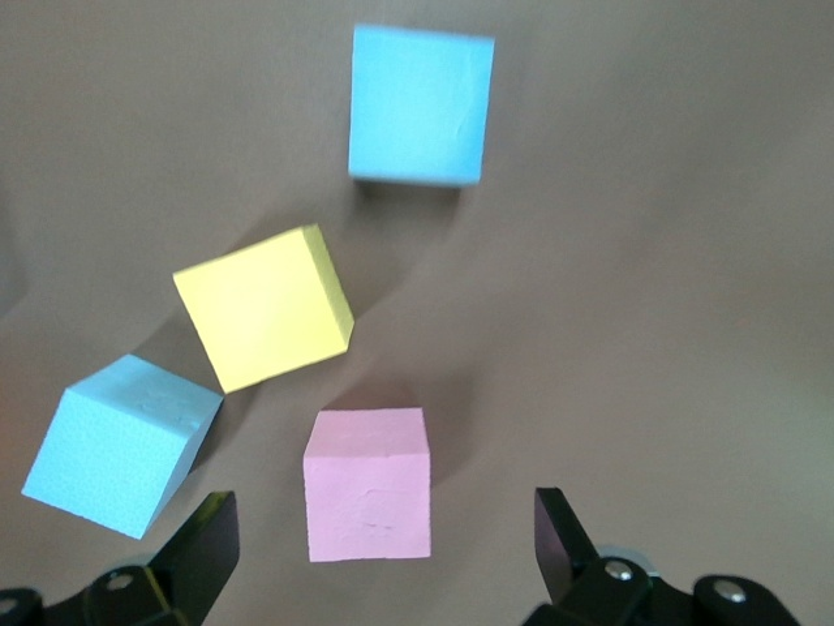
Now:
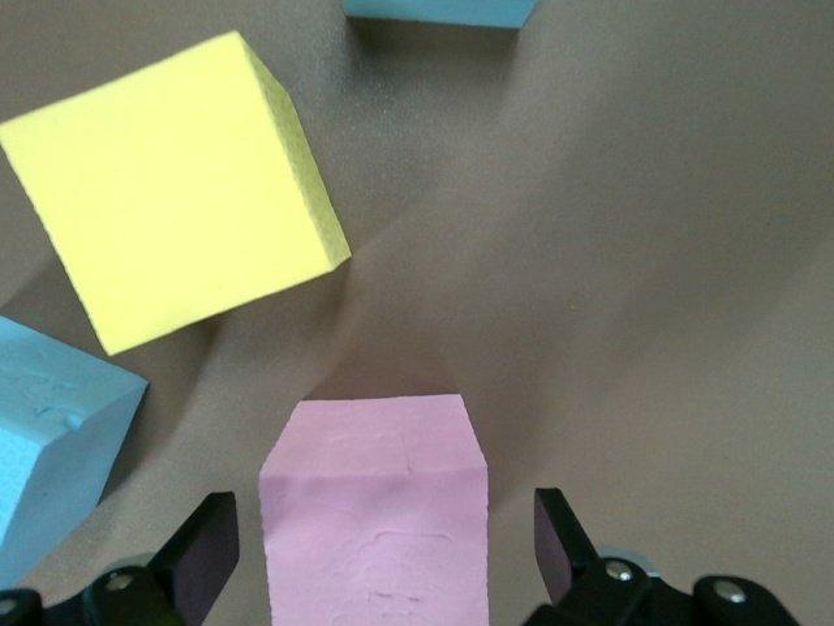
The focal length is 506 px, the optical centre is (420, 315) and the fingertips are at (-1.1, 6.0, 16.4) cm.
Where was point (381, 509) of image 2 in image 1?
[370, 477]
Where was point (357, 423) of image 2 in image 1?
[356, 427]
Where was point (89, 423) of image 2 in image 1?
[201, 426]
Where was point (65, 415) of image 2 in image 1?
[190, 421]
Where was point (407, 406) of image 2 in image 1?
[387, 415]
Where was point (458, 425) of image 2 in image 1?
[417, 428]
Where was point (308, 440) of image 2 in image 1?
[328, 437]
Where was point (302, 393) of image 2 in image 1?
[321, 405]
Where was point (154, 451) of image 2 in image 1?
[225, 441]
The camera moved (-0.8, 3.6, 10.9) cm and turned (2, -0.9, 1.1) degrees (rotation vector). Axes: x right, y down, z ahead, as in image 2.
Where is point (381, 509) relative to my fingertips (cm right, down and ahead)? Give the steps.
In image 1: (370, 477)
Lens distortion: small
With the camera's turn undone = (370, 477) rotated by (-2, 0.9, -1.1) degrees = (381, 497)
Disparity in y = 497 - 509 = -12 px
Pixels from centre = 497 - 315 = 182 px
Depth = (focal length * move down - pixels from centre * move ahead) / disparity = (506 * 3.6 - 182 * 10.9) / (-12) = (1821.6 - 1983.8) / (-12) = -162.2 / (-12) = 13.5 cm
Right of the camera = (x - centre x) * depth / focal length = (381 - 420) * 13.5 / 506 = -1.0 cm
Down from the camera = (y - centre y) * depth / focal length = (509 - 315) * 13.5 / 506 = 5.2 cm
Offset = (right, down, depth) - fingertips = (-1.0, 5.2, 13.5) - (-1.1, 6.0, 16.4) = (0.1, -0.8, -2.9) cm
If I closed now, would that point be between the fingertips? maybe
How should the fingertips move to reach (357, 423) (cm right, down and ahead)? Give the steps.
In image 1: (356, 427)
Lens distortion: small
With the camera's turn undone = (356, 427) rotated by (-2, 0.9, -1.1) degrees = (366, 447)
Disparity in y = 447 - 423 = 24 px
Pixels from centre = 447 - 315 = 132 px
Depth = (focal length * move down - pixels from centre * move ahead) / disparity = (506 * 3.6 - 132 * 10.9) / 24 = (1821.6 - 1438.8) / 24 = 382.8 / 24 = 16.0 cm
Right of the camera = (x - centre x) * depth / focal length = (357 - 420) * 16.0 / 506 = -2.0 cm
Down from the camera = (y - centre y) * depth / focal length = (423 - 315) * 16.0 / 506 = 3.4 cm
Offset = (right, down, depth) - fingertips = (-2.0, 3.4, 16.0) - (-1.1, 6.0, 16.4) = (-0.9, -2.6, -0.4) cm
If I closed now, would that point be between the fingertips? no
